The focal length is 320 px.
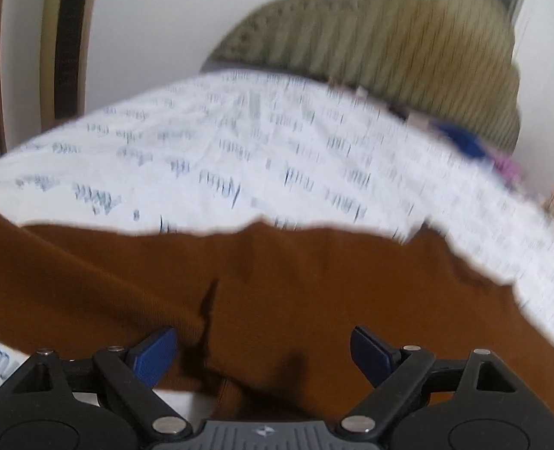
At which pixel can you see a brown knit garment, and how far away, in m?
[311,293], 0.214 m

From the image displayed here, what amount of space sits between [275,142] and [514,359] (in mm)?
351

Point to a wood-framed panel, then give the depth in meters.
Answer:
(66, 44), 0.583 meters

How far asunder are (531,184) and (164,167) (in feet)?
6.40

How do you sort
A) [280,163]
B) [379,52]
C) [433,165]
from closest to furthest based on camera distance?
[280,163] → [433,165] → [379,52]

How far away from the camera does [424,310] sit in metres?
0.24

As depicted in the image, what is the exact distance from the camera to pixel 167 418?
0.192 feet

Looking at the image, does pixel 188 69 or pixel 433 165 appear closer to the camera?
pixel 433 165

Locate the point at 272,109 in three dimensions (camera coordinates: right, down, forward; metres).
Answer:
(-0.006, -0.170, 0.456)

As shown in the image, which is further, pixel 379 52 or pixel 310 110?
pixel 379 52

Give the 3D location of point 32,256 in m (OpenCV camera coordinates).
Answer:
(-0.132, 0.014, 0.139)

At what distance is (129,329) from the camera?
0.15 m

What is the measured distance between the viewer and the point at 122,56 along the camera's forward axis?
851 mm

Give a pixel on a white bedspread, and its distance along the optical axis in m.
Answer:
[268, 156], 0.333 m

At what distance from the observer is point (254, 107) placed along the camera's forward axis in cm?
45.2

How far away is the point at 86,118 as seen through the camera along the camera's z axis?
33.9 centimetres

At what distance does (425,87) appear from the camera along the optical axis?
1291 millimetres

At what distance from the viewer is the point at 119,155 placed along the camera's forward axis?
256 mm

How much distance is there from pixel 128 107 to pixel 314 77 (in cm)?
87.6

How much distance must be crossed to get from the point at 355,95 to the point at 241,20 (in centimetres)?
47.0
